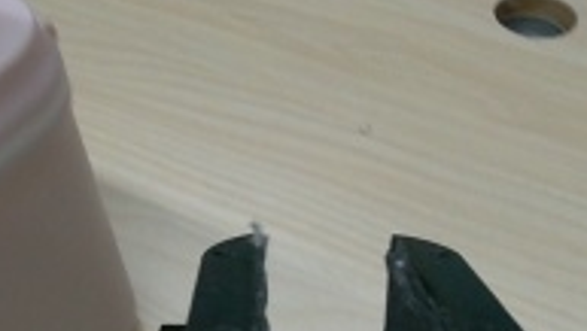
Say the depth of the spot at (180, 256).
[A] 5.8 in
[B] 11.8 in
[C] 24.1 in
B
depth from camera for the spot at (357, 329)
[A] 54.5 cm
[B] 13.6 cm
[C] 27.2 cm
C
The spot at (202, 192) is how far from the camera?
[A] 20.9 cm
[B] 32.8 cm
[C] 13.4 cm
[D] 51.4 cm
B
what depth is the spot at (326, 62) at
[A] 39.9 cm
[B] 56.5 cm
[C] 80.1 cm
A
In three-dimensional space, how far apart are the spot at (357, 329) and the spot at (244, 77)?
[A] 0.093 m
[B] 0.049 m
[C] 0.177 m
C
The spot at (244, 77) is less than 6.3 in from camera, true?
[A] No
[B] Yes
A
